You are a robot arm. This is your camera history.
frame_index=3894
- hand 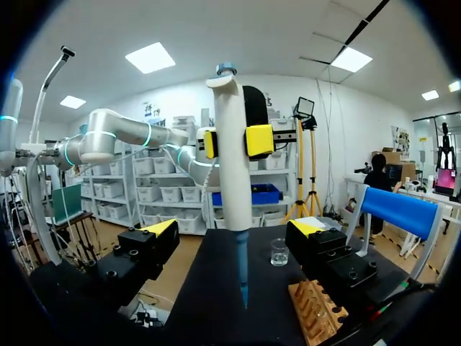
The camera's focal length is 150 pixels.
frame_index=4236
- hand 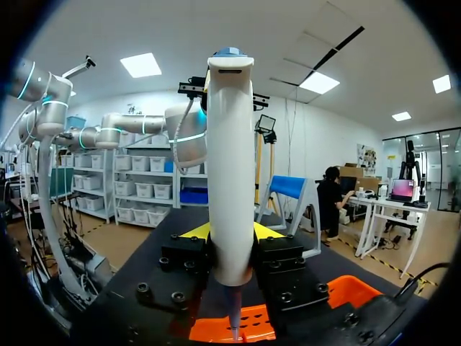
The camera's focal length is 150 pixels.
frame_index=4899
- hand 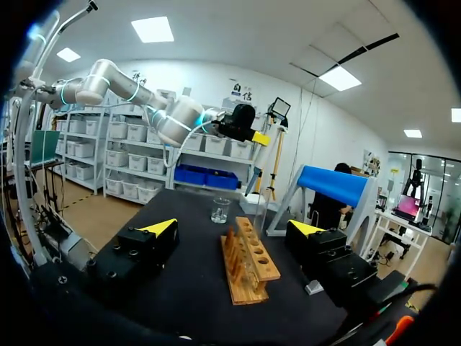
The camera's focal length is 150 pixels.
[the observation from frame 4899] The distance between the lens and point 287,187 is 2.73 m.
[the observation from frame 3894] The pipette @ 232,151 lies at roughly 0.11 m from the camera.
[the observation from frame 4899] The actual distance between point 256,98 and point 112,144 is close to 2.76 m.
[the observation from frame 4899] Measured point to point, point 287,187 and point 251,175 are 0.80 m apart.
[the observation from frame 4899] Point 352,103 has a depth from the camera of 2.30 m.
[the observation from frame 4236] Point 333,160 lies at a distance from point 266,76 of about 2.48 m.
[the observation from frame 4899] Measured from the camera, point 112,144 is 2.09 m away.
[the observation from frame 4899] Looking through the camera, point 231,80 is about 2.38 m away.
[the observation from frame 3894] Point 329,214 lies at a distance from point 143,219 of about 3.18 m.
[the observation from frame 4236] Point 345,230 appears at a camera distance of 1.99 m.
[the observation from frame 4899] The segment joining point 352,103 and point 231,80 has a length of 2.61 m.
